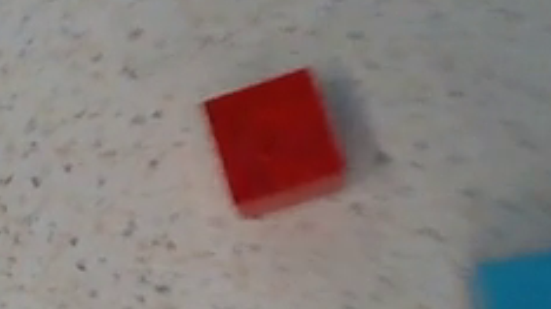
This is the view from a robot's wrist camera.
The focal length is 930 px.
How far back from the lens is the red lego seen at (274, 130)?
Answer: about 25.2cm
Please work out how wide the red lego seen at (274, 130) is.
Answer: about 3.1cm
